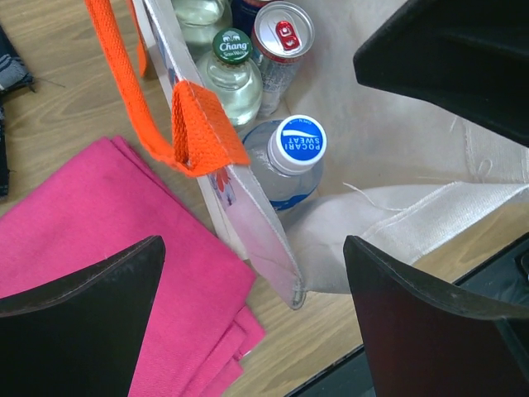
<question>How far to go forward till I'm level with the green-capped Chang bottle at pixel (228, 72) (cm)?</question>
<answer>roughly 13.8 centimetres</answer>
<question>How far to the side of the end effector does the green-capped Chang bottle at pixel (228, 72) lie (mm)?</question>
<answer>21 millimetres left</answer>
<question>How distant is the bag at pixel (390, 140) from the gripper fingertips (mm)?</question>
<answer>roughly 150 millimetres</answer>
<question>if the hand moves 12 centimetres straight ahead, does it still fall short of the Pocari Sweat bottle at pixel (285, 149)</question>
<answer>no</answer>
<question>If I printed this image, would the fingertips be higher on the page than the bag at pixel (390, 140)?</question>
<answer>no</answer>
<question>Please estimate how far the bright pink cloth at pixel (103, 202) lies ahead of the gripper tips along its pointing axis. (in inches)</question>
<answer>roughly 4.9 inches</answer>
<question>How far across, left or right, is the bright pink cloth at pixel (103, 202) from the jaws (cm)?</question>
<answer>15.6 centimetres left</answer>
